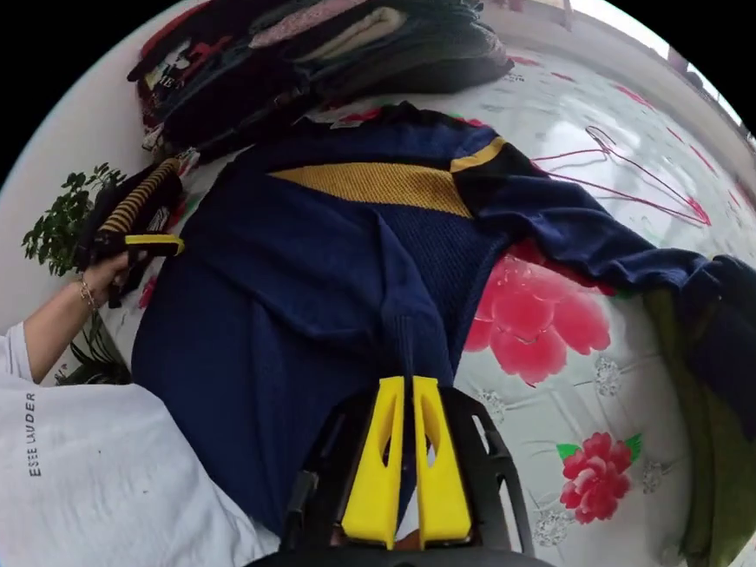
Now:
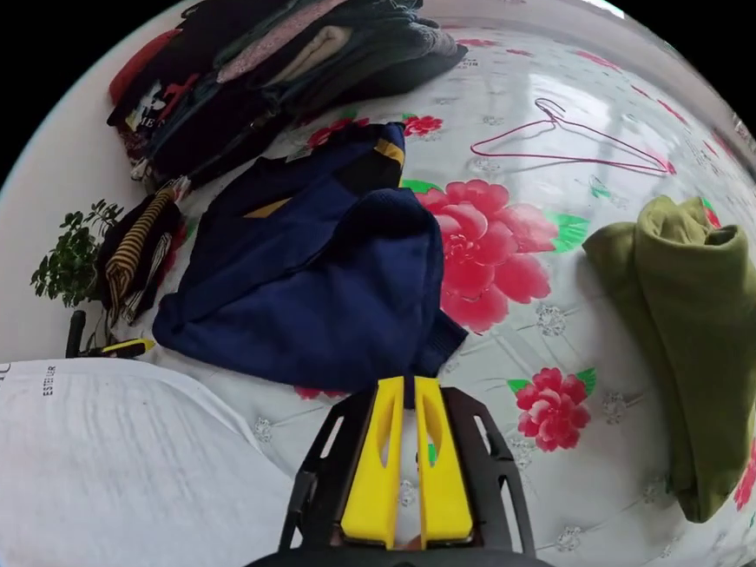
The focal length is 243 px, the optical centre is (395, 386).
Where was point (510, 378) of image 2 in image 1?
[560, 442]
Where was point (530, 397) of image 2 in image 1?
[578, 465]
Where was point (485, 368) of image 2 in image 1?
[535, 428]
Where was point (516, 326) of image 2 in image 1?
[573, 381]
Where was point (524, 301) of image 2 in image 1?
[583, 351]
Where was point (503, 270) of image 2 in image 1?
[563, 310]
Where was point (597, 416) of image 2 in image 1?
[636, 485]
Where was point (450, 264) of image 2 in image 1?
[503, 292]
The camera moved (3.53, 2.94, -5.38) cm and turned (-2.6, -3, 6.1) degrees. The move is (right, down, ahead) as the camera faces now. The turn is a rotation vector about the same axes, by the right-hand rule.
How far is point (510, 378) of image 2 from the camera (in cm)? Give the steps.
Same point in image 1: (560, 442)
Lens distortion: too large to triangulate
Estimated depth ≈ 21.1 cm
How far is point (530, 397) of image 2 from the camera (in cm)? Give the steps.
Same point in image 1: (578, 465)
Lens distortion: too large to triangulate
Estimated depth ≈ 20.5 cm
